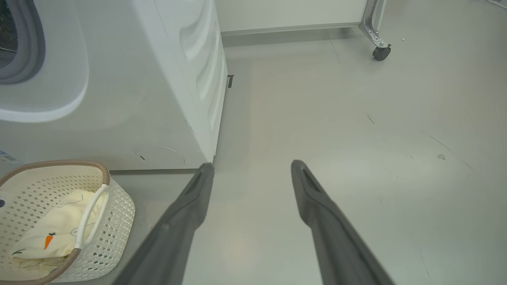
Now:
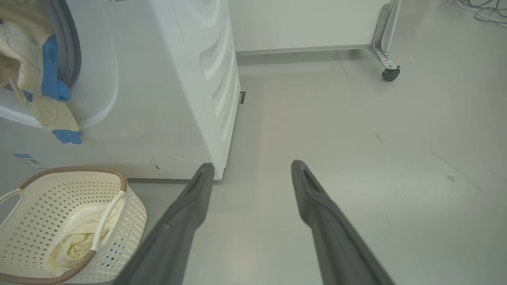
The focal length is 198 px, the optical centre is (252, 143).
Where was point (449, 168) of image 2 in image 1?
[439, 147]
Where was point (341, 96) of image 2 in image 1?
[332, 77]
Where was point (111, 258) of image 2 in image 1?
[99, 254]
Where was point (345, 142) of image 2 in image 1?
[337, 124]
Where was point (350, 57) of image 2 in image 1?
[340, 36]
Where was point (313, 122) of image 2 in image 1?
[304, 105]
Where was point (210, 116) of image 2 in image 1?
[195, 102]
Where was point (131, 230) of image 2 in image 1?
[118, 225]
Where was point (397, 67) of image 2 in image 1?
[387, 45]
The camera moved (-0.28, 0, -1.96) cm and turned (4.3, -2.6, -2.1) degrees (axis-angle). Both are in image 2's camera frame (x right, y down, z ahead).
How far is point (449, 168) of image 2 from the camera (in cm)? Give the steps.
In image 1: (439, 147)
Lens distortion: too large to triangulate
Depth by eye ≈ 48.0 cm
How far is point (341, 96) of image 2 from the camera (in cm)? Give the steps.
In image 1: (332, 77)
Lens distortion: small
With the camera's turn undone = (332, 77) rotated by (-4.3, 2.6, 2.1) degrees = (343, 95)
Parallax in x = 343 - 341 = 2 px, too small to triangulate
Depth by eye ≈ 70.8 cm
